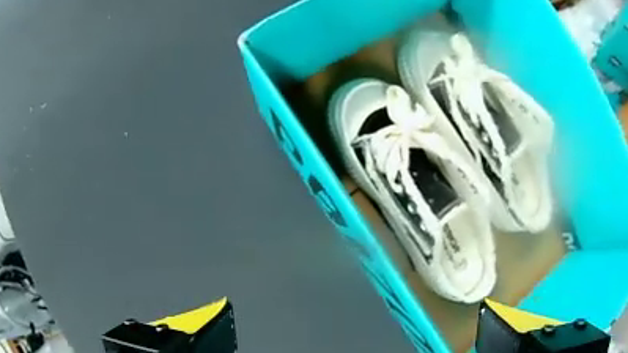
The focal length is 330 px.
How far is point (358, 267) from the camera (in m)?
0.36
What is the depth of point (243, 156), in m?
0.34
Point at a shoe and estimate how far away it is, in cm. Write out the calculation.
Position in the image: (428, 191)
Endpoints: (383, 213), (463, 157)
Span in pixels = sqrt((463 - 383)^2 + (213 - 157)^2) = 98 px
Real span: about 9.0 cm
Depth = focal length * real span / span in pixels = 330 * 9.0 / 98 = 30.3 cm
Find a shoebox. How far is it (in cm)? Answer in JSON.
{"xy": [302, 49], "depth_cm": 27.8}
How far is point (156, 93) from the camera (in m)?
0.33
